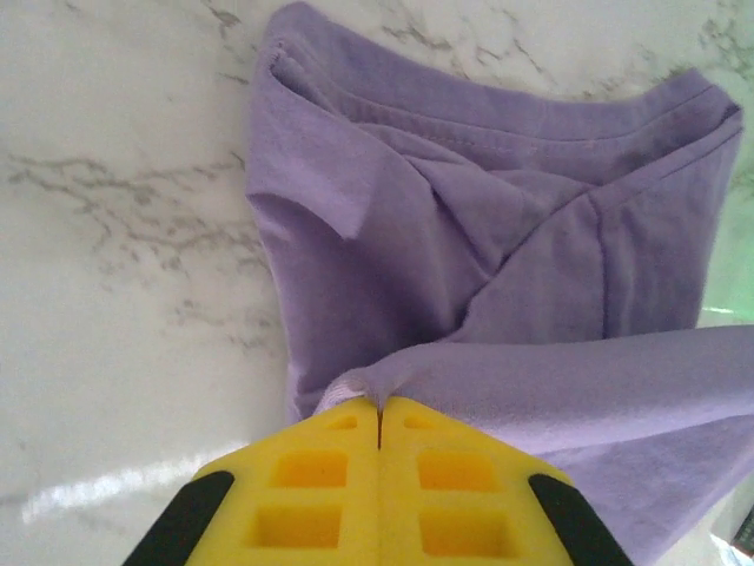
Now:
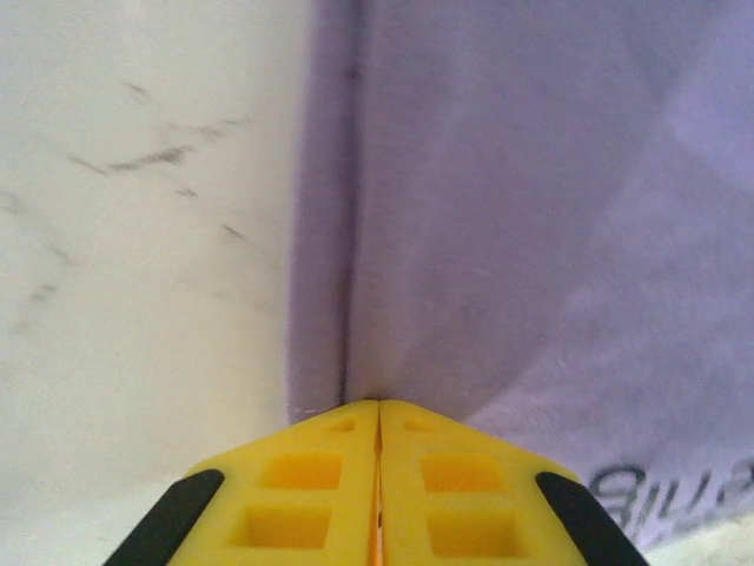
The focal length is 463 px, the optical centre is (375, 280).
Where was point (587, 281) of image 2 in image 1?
hidden
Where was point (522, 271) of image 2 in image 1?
hidden
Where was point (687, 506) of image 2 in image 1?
out of view
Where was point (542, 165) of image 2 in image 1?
hidden
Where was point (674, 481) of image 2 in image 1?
out of view
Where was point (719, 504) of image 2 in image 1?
out of view
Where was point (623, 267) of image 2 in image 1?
hidden
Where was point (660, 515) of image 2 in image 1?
out of view
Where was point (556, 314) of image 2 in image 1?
hidden
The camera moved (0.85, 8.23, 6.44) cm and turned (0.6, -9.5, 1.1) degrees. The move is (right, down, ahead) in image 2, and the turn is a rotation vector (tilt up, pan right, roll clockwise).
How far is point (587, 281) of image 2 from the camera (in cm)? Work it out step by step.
In image 1: hidden, so can't triangulate
Estimated depth ≈ 11.7 cm
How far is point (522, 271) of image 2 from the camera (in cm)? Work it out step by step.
In image 1: hidden, so can't triangulate
Estimated depth ≈ 10.9 cm
